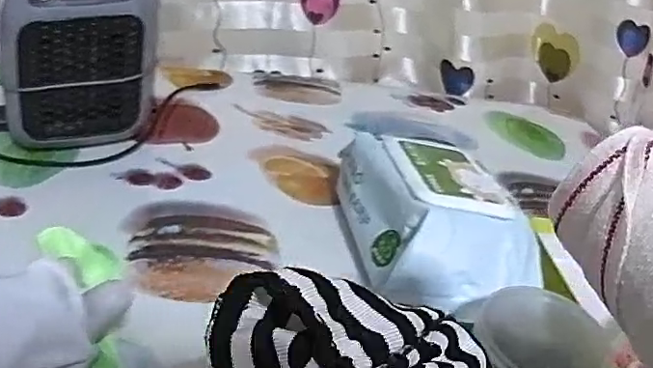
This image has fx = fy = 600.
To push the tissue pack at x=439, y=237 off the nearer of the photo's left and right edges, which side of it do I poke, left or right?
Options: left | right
left
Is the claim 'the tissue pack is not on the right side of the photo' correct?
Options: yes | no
no
